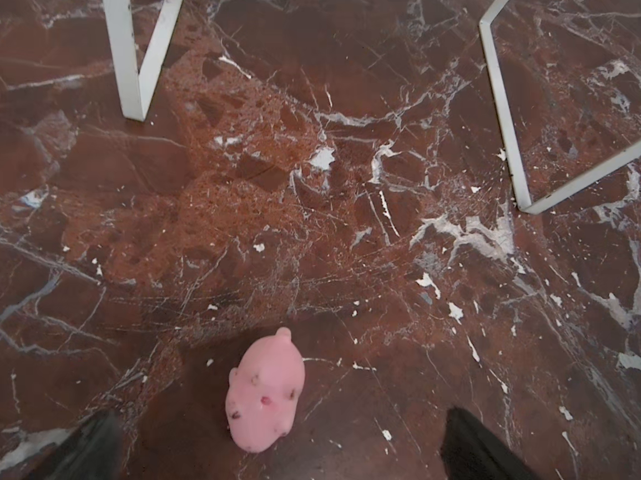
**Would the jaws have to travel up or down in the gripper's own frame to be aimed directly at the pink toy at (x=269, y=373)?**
Down.

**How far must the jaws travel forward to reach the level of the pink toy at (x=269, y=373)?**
Approx. 5.1 cm.

